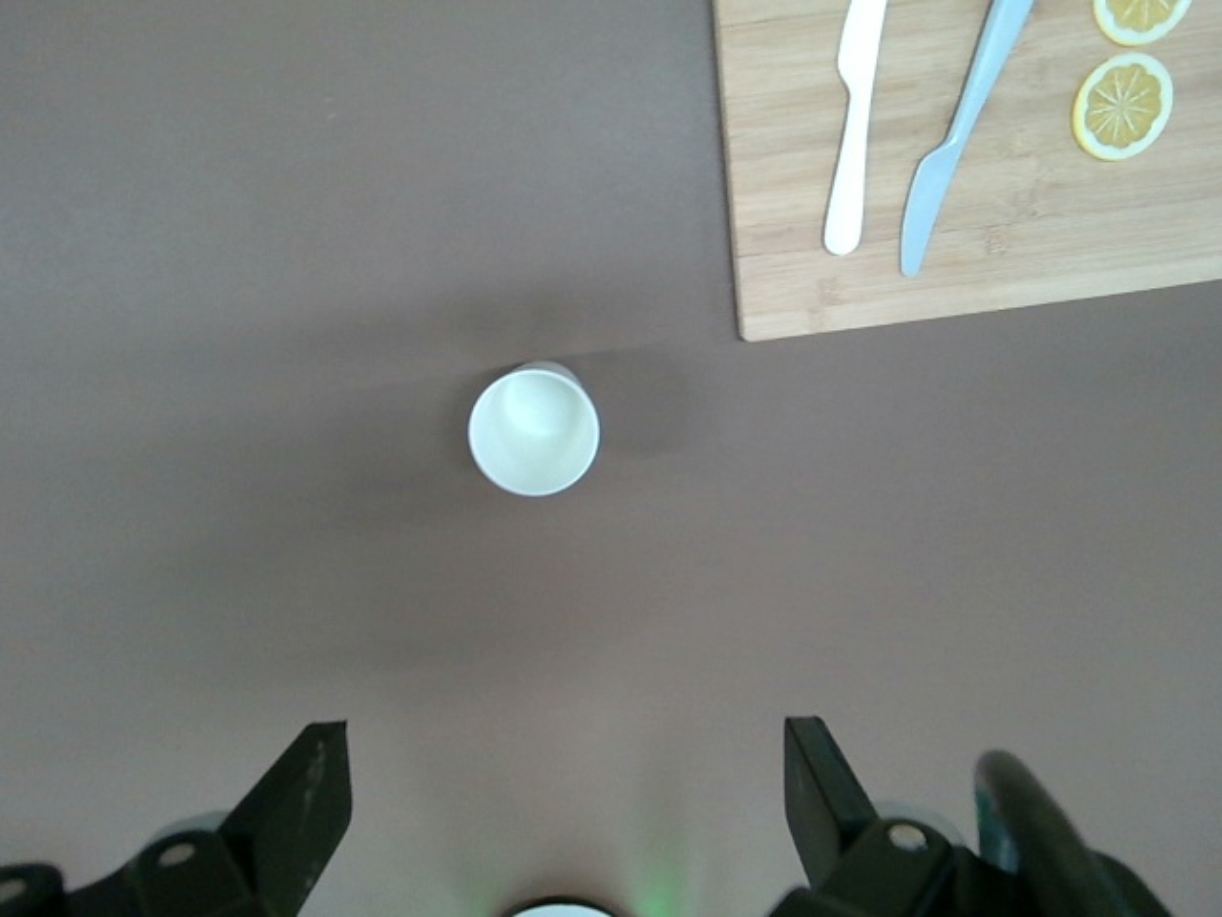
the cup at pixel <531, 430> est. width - 3.3 inches
